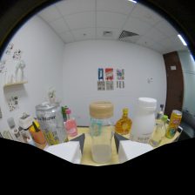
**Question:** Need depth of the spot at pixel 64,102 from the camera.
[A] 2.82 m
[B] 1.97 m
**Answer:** [B] 1.97 m

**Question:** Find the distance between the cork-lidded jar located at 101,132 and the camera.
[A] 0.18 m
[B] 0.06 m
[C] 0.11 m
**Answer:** [C] 0.11 m

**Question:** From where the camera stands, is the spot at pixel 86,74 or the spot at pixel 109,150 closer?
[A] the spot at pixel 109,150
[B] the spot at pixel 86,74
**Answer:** [A] the spot at pixel 109,150

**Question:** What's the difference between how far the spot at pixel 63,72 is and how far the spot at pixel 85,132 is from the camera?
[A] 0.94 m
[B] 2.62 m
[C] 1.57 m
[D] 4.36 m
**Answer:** [C] 1.57 m

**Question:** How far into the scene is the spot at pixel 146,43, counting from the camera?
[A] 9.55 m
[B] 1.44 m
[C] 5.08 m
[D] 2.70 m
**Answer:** [B] 1.44 m

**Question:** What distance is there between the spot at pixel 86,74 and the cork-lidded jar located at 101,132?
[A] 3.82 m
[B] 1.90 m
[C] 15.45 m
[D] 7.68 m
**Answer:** [B] 1.90 m

